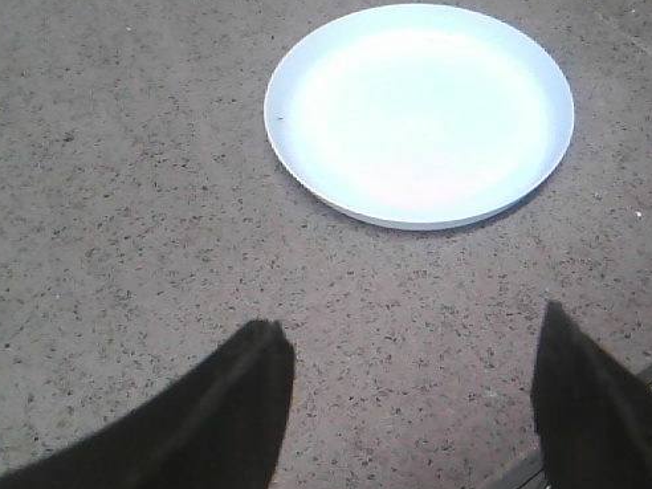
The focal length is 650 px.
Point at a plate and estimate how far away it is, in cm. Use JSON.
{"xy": [419, 115], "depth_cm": 40.3}
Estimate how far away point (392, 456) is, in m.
0.285
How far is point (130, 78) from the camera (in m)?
0.427
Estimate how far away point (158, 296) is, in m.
0.330
